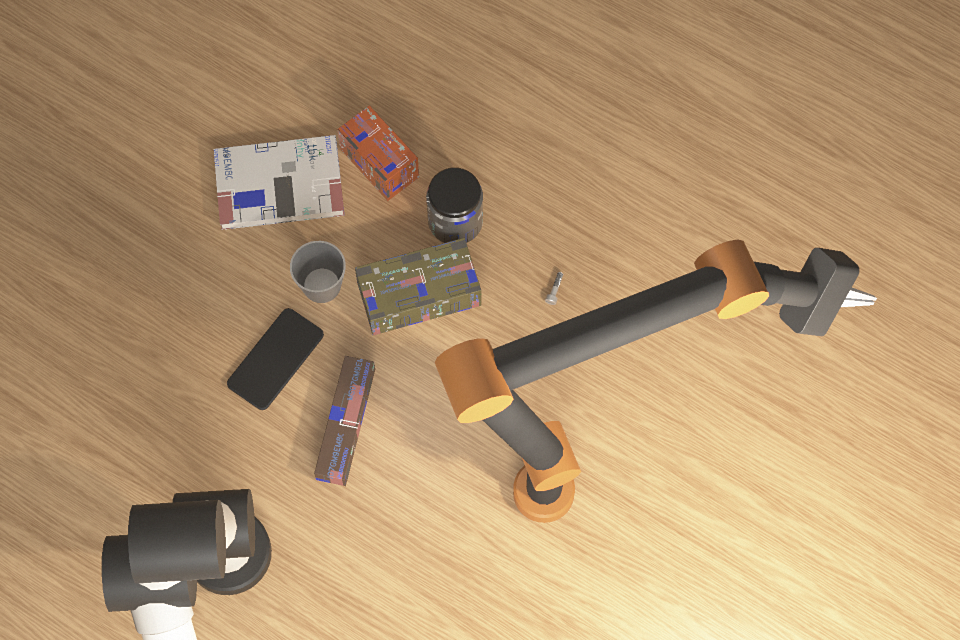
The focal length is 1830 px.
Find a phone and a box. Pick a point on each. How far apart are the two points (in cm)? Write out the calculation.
Phone: pixel (275, 359), depth ~ 285.5 cm
Box: pixel (345, 421), depth ~ 278.8 cm
Difference across the image ~ 14.7 cm
Depth difference = 285.5 - 278.8 = 6.7 cm
Total distance = sqrt(difference across the image**2 + depth difference**2) = sqrt(14.7**2 + 6.7**2) = 16.2 cm
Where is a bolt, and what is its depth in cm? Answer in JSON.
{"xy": [552, 295], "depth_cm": 288.2}
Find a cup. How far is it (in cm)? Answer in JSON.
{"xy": [318, 270], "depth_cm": 291.4}
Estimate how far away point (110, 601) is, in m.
2.290
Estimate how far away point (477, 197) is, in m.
2.836
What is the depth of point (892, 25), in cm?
307.7
